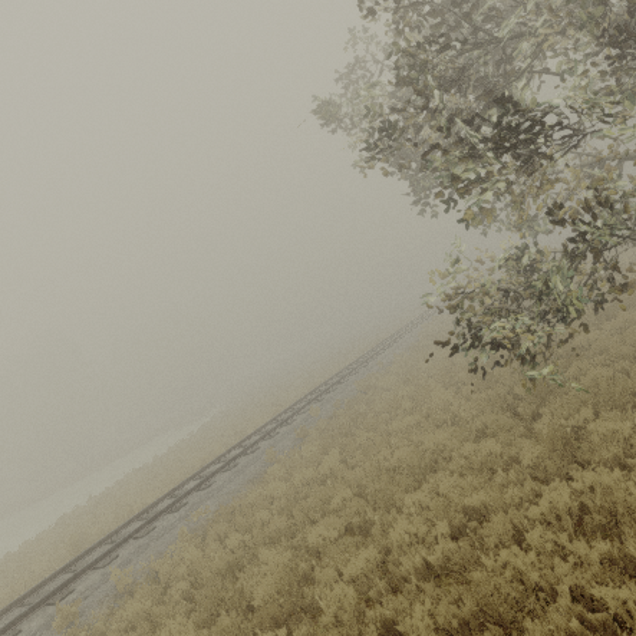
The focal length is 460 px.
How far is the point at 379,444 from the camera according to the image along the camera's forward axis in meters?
11.0

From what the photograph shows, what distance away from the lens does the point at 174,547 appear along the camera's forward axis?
1034cm

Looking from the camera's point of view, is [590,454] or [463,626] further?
[590,454]

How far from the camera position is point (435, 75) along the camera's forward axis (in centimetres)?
644

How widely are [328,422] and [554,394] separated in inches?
353

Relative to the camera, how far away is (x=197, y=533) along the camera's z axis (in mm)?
11101

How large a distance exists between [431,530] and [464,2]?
862cm

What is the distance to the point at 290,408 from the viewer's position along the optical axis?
21607 millimetres

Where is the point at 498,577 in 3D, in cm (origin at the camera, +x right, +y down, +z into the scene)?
(189, 274, 492)

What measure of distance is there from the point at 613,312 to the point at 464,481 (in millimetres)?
8605

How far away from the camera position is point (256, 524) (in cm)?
1008

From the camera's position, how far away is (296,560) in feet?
25.8

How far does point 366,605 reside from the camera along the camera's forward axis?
21.0 ft

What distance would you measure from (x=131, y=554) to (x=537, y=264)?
1182cm

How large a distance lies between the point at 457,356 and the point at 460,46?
12.0 meters

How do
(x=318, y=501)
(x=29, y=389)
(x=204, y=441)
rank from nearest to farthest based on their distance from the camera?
(x=318, y=501) → (x=204, y=441) → (x=29, y=389)

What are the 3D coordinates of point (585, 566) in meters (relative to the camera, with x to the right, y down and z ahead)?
(2.77, 2.61, 4.94)

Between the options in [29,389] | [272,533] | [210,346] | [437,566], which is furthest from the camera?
[210,346]

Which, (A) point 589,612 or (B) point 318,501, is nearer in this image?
(A) point 589,612

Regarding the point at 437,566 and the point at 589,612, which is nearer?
the point at 589,612
